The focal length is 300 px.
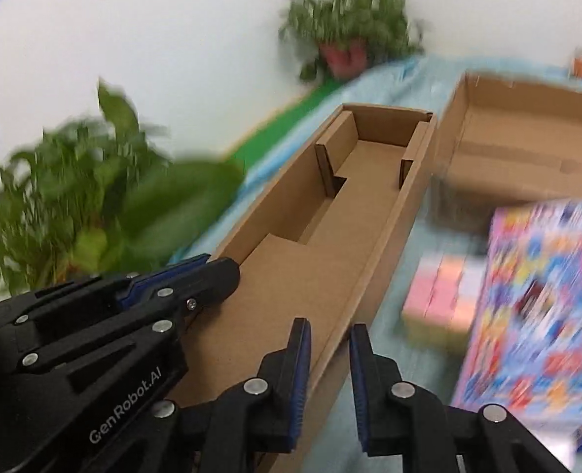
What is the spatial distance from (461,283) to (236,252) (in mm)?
157

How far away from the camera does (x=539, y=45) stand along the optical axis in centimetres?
52.7

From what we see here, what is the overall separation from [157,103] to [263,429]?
0.678 m

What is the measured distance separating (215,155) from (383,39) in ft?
1.887

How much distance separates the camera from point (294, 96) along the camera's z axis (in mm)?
895

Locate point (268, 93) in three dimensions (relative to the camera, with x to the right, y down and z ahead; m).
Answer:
(-0.076, -0.416, 0.815)

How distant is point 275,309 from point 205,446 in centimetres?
10.9

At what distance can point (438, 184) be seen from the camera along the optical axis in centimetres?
25.7

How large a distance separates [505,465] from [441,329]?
15.7 cm

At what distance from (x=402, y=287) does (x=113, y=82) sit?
641 millimetres

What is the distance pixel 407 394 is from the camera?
0.068 metres

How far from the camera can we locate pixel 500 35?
0.592 meters

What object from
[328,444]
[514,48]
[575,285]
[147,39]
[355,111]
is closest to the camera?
[575,285]

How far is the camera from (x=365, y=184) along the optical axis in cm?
22.7

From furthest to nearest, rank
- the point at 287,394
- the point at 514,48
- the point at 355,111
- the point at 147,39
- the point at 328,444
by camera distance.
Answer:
the point at 514,48 → the point at 147,39 → the point at 355,111 → the point at 328,444 → the point at 287,394

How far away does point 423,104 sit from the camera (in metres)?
0.554

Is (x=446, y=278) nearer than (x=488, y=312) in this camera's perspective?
No

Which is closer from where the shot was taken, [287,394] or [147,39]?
[287,394]

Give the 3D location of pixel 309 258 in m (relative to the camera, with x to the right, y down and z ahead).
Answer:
(0.011, 0.014, 0.186)

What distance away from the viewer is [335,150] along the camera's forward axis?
0.235m

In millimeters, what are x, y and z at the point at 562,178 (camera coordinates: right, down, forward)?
(340, -80, 265)

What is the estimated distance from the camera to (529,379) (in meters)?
0.110

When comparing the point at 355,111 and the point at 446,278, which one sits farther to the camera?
the point at 355,111
